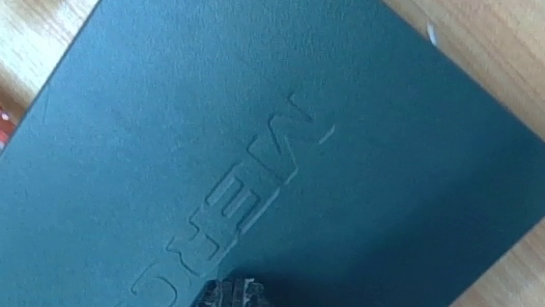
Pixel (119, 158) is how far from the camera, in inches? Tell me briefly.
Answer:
In this image, the depth of pixel (119, 158) is roughly 5.9 inches.
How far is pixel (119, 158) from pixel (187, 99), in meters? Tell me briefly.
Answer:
A straight line from pixel (119, 158) to pixel (187, 99) would be 0.021 meters long.
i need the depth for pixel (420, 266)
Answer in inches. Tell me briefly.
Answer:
Relative to the camera, pixel (420, 266) sits at a depth of 5.6 inches.
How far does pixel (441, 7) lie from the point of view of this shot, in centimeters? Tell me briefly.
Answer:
Pixel (441, 7) lies at roughly 15.8 centimeters from the camera.
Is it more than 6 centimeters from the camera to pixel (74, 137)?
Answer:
Yes
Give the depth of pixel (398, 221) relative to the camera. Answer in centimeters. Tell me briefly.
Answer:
Pixel (398, 221) appears at a camera distance of 14.2 centimeters.
